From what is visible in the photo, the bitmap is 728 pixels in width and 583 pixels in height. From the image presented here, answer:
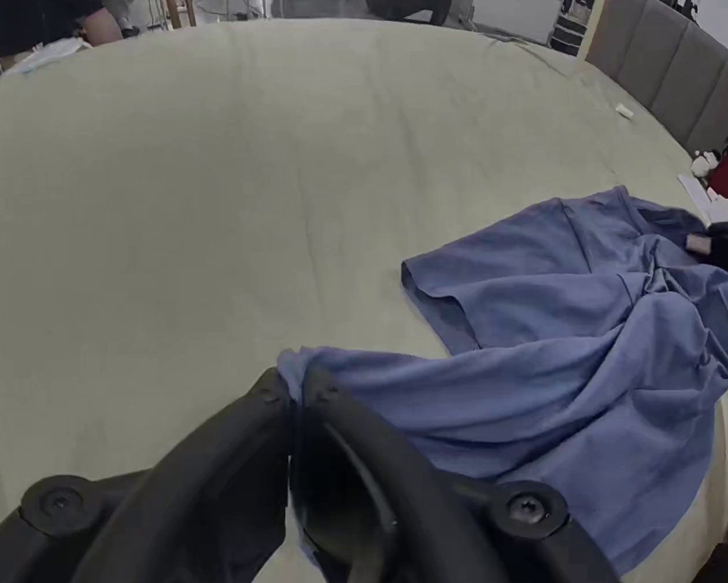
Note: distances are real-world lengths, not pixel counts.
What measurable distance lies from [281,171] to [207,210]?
0.269 ft

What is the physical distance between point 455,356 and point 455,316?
4.0 cm

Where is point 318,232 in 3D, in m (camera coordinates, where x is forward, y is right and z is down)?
(0.263, -0.037, -0.048)

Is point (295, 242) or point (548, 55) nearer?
point (295, 242)

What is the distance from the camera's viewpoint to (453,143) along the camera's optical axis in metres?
0.359

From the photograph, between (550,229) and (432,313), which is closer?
(432,313)

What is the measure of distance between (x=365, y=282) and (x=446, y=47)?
619 mm

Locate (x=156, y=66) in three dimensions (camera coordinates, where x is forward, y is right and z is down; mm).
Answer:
(386, -340, -377)

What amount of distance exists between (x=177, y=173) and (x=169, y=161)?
2.6 centimetres

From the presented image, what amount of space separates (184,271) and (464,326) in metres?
0.214

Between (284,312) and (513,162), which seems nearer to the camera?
(284,312)

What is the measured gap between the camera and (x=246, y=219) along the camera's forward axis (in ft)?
0.846

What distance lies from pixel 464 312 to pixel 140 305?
9.41 inches

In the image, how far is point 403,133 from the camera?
0.354 metres

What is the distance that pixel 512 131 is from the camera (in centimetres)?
40.7

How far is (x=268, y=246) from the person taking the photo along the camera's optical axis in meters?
0.248

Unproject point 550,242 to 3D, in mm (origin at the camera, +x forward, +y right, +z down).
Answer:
(294, 184, -40)

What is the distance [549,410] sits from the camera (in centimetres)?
20.1

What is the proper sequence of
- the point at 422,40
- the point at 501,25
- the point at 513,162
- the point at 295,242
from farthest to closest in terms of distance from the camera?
the point at 501,25 → the point at 422,40 → the point at 513,162 → the point at 295,242

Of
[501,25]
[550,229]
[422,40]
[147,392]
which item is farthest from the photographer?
[501,25]

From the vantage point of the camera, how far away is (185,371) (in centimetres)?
19.1

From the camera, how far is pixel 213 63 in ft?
1.313

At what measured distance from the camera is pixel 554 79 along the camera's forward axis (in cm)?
59.5
